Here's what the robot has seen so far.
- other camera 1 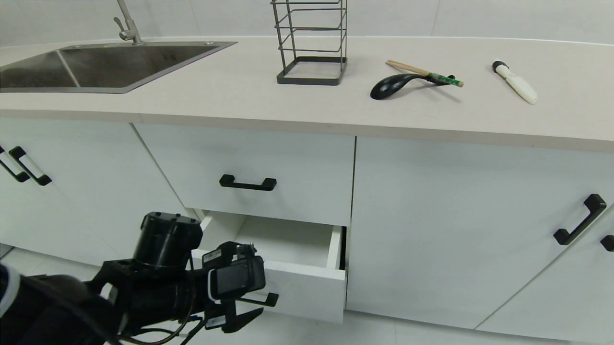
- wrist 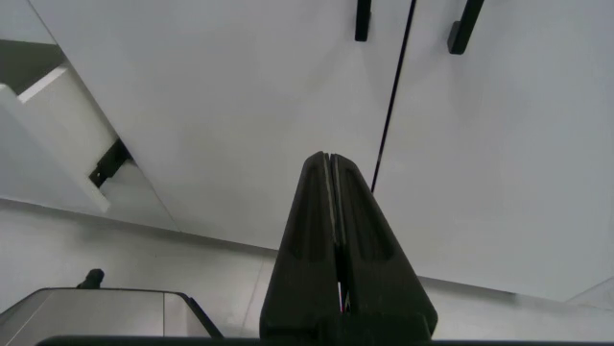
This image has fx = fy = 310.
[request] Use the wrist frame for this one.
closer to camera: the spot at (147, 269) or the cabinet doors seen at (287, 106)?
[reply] the cabinet doors seen at (287, 106)
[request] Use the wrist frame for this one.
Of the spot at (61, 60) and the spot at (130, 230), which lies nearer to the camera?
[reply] the spot at (61, 60)
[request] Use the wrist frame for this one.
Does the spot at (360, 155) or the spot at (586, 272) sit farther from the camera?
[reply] the spot at (586, 272)
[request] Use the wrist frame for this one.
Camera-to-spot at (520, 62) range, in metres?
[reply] 0.255m
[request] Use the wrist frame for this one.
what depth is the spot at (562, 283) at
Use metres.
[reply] 0.518m
